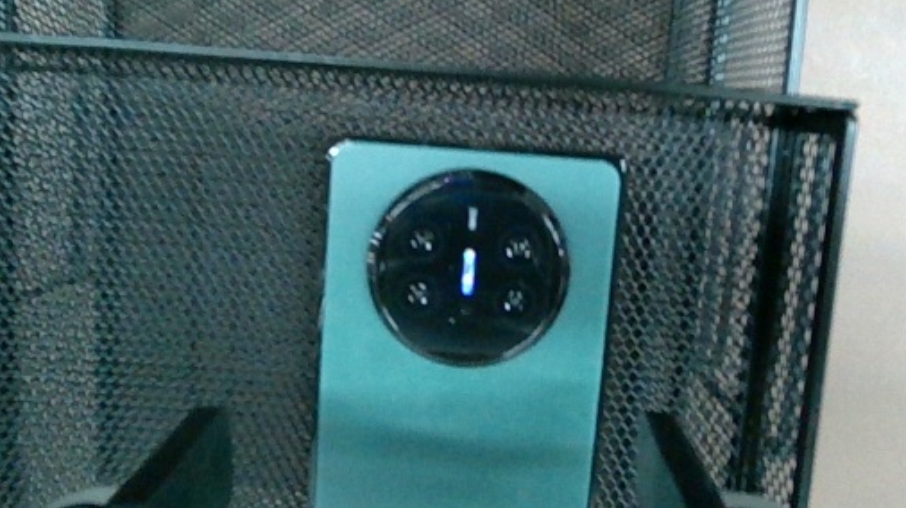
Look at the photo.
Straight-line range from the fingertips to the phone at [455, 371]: 1.4 cm.
